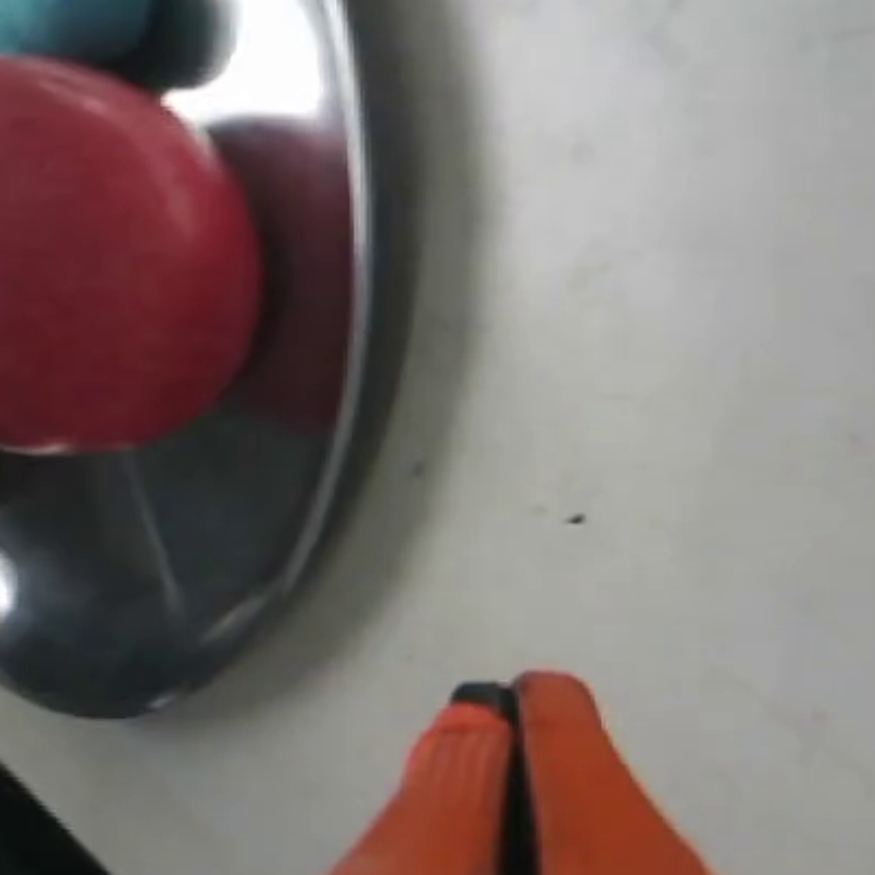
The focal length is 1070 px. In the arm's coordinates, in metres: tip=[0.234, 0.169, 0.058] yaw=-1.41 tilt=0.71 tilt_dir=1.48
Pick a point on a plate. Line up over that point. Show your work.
Plate: at (224, 565)
Spot straight below the gripper: (780, 622)
Error right in the picture: about -0.138 m
Error up in the picture: about -0.016 m, ignoring height (the point only appears above the landing spot because of the viewpoint)
Picture right, in the arm's axes = (cos(yaw), sin(yaw)) = (cos(-1.41), sin(-1.41)) = (0.160, -0.987)
Picture up, in the arm's axes = (-sin(yaw), cos(yaw)) = (0.987, 0.160)
Move = error right * picture right + error up * picture up = -0.138 * (0.160, -0.987) + (-0.016) * (0.987, 0.160) = (-0.038, 0.134) m
Goal = tip + move = (0.234, 0.169) + (-0.038, 0.134) = (0.196, 0.303) m
Length of the move = sqrt((-0.038)^2 + 0.134^2) = 0.139 m
Lined up before moving (within 0.02 m)? 0.139 >= 0.02, so no
